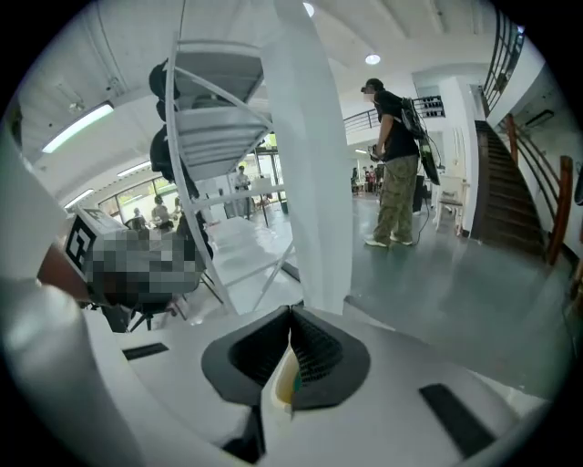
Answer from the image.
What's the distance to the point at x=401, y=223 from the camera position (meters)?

Maybe 1.258 m.

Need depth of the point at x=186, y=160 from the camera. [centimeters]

Depth: 88.6 cm.

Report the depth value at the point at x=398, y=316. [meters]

Looks like 0.606 m.

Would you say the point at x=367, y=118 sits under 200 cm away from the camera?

No

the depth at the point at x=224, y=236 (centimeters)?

Depth: 139.1 cm.

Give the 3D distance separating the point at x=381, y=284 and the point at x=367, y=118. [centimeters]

Roughly 717.4 cm.

